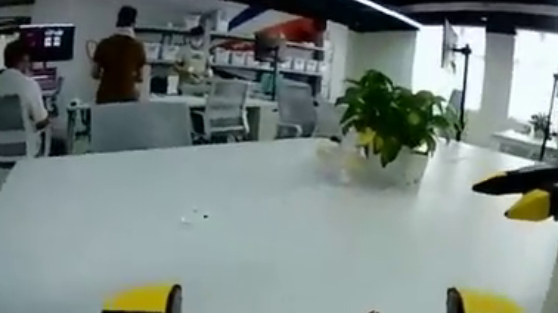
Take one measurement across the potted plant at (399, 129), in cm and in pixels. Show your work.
Real size: about 31.9 cm
Opposite edges: (347, 88), (430, 153)
Apparent size = sqrt((430 - 347)^2 + (153 - 88)^2) = 105 px
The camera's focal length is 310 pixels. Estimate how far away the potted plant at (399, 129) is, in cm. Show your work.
Distance from the camera = focal length * real size / apparent size = 310 * 31.9 / 105 = 94.2 cm
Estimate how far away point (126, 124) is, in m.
1.099
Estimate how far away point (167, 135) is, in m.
1.221
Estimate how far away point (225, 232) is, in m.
0.540
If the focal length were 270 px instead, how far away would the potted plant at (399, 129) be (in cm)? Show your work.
Distance from the camera = focal length * real size / apparent size = 270 * 31.9 / 105 = 82.0 cm
